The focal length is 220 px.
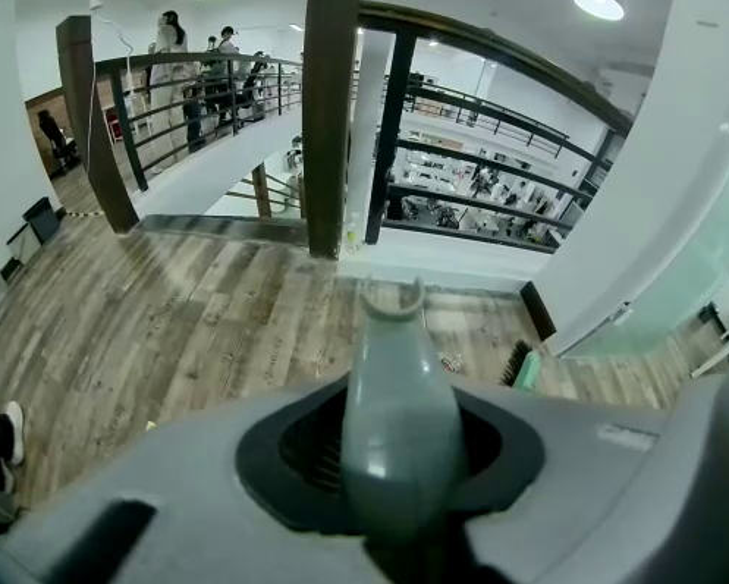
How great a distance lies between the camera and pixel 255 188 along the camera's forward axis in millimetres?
3025

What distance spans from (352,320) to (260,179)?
3114 millimetres

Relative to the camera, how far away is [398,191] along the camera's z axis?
2.805 feet

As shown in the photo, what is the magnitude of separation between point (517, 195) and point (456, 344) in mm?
6073

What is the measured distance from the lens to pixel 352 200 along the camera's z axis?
3.332ft

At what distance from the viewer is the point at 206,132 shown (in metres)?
2.049

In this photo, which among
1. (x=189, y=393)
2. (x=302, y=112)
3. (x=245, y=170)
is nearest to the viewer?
(x=302, y=112)

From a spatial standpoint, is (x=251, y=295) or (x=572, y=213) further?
(x=572, y=213)

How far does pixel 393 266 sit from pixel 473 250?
0.501 m

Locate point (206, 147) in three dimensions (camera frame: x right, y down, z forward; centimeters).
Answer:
(-178.8, -153.3, 185.4)

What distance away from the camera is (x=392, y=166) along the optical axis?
2.528 ft

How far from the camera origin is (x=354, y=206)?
1.023 meters

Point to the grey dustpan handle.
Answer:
(393,393)

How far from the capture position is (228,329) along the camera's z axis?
32.27 inches

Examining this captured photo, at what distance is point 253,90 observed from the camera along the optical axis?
2377 mm

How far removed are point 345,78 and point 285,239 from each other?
2.817 feet

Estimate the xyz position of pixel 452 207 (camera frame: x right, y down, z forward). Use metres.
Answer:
(2.220, -2.108, 5.054)

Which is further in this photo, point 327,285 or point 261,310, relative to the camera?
point 327,285
